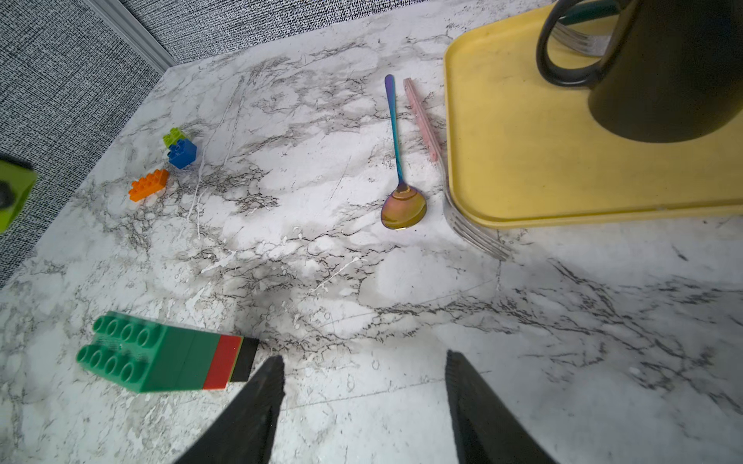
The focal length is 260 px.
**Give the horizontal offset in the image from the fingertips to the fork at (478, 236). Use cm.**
right 8.7

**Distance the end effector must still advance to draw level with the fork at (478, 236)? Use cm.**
11.2

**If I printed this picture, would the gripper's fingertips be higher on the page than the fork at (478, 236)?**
no

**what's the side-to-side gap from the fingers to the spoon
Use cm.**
right 3.3

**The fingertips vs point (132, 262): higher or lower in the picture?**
lower

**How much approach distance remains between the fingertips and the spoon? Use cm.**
13.6

